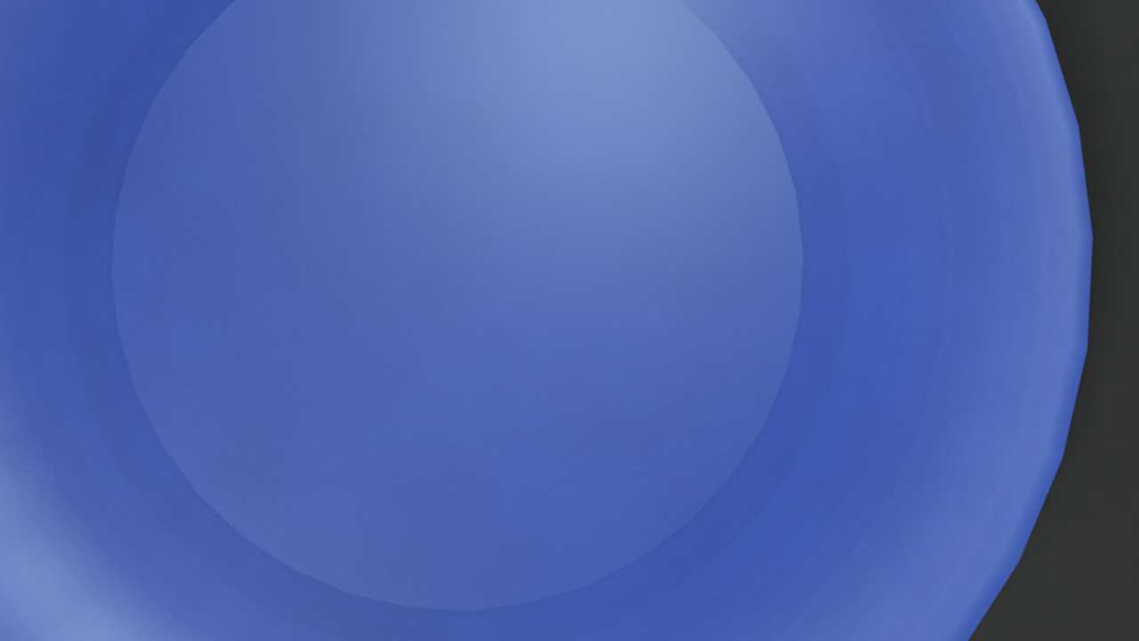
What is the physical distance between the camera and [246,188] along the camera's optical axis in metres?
0.283

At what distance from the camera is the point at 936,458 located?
271 millimetres

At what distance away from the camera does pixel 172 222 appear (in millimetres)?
283

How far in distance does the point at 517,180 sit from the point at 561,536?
60 millimetres

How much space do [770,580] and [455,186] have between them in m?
0.084

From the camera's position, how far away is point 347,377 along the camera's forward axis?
0.282 meters

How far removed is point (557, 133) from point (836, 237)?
0.050 metres

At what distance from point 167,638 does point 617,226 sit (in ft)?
0.330

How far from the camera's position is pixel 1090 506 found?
286mm

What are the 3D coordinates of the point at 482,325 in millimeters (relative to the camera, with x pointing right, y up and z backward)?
(-15, -1, -282)

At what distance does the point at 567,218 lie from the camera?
283mm

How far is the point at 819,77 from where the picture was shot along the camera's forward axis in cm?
27.9

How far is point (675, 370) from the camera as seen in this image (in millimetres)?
282

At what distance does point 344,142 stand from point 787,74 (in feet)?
0.247

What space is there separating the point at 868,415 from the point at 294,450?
0.315 feet

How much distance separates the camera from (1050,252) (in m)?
0.268

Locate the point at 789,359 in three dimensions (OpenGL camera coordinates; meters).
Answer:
(0.037, -0.007, -0.282)

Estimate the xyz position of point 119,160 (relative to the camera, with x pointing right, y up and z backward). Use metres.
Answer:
(-0.076, 0.027, -0.282)
